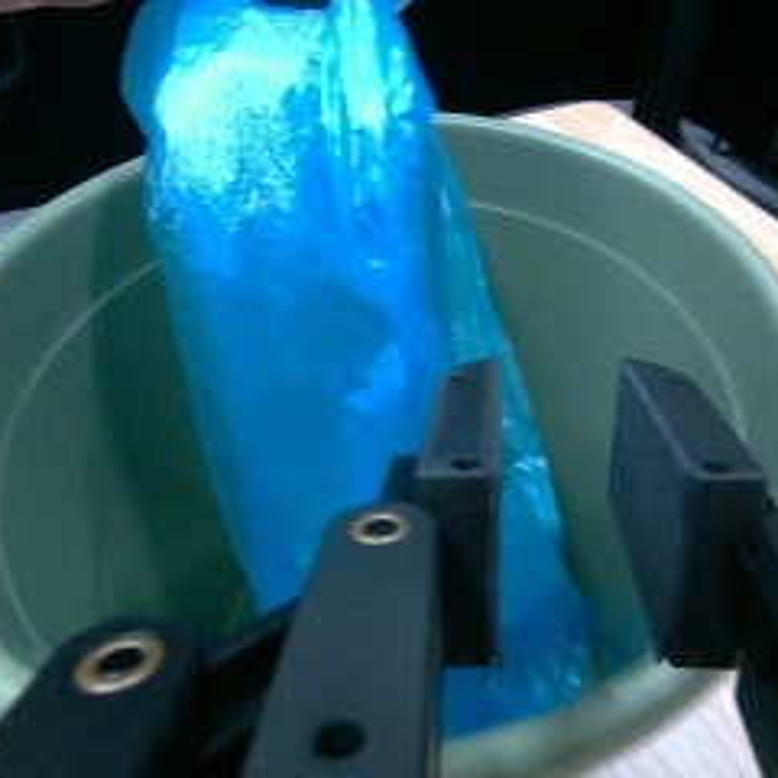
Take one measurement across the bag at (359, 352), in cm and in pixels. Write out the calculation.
Actual size ≈ 8.1 cm
Endpoints: (192, 400), (495, 314)
Apparent size = √((495 - 192)² + (400 - 314)²) = 315 px
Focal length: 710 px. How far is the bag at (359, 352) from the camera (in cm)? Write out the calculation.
Distance from the camera = focal length · actual size / apparent size = 710 · 8.1 / 315 = 18.3 cm
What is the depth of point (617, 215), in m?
0.23
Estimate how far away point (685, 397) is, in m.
0.09
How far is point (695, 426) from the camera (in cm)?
8.5
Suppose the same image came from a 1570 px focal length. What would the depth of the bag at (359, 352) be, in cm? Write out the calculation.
Distance from the camera = focal length · actual size / apparent size = 1570 · 8.1 / 315 = 40.4 cm
